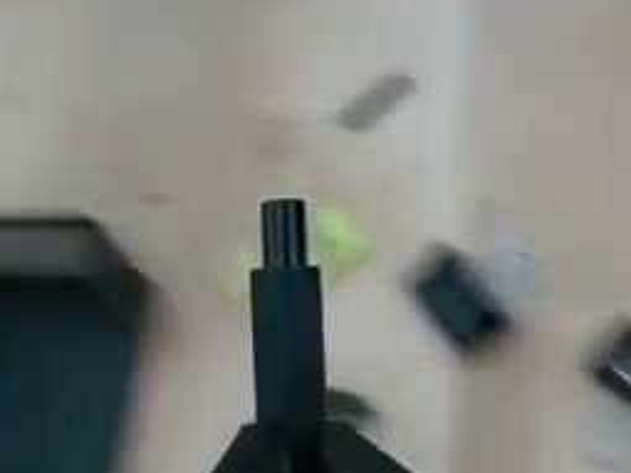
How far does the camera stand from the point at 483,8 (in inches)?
12.41

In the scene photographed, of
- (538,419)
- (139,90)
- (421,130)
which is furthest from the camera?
(139,90)

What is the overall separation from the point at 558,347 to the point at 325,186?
3.78 inches

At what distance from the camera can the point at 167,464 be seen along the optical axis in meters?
0.253

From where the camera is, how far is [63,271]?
0.941 feet

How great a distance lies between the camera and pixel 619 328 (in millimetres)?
249

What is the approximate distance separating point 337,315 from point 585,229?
83 millimetres

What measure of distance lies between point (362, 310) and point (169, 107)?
0.119 metres

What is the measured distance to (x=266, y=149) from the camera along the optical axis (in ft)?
0.996

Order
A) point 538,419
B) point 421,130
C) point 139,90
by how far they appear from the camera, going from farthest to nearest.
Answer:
point 139,90 > point 421,130 > point 538,419

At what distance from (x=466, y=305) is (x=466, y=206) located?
40 millimetres

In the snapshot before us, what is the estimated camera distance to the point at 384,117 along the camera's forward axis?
301 millimetres

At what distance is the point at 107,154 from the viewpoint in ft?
1.039

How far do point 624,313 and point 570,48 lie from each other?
101 mm

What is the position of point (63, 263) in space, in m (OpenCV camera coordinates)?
(-0.092, 0.010, 0.283)

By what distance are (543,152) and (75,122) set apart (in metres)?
0.181

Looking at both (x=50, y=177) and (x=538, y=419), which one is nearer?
(x=538, y=419)

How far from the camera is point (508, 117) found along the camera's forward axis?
291 mm

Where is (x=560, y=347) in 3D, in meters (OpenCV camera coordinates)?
(0.073, 0.034, 0.250)

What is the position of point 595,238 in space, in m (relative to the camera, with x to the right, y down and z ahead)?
(0.087, 0.002, 0.264)

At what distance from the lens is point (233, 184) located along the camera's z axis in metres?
0.299

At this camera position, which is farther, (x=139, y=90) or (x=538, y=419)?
(x=139, y=90)
